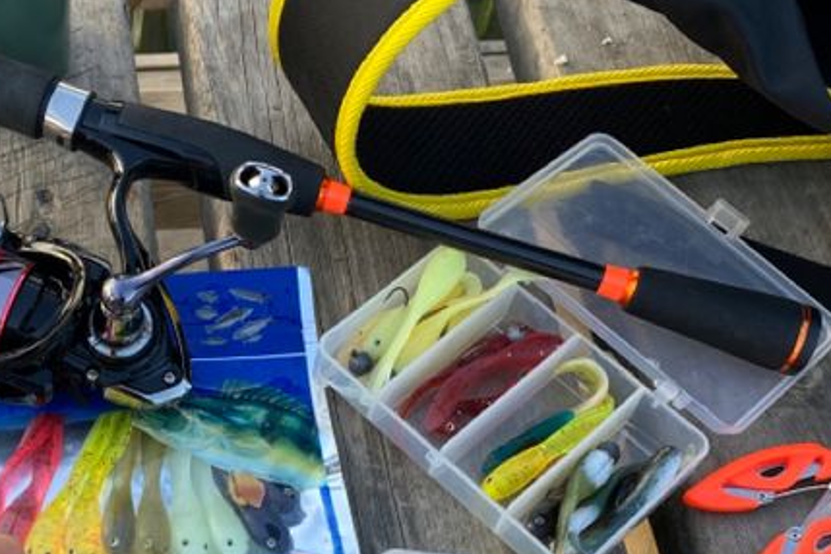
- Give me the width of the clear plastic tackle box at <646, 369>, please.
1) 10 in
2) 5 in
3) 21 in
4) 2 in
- 2
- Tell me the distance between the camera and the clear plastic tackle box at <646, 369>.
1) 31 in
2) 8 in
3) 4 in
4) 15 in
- 1
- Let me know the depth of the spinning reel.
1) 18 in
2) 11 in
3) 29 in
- 3
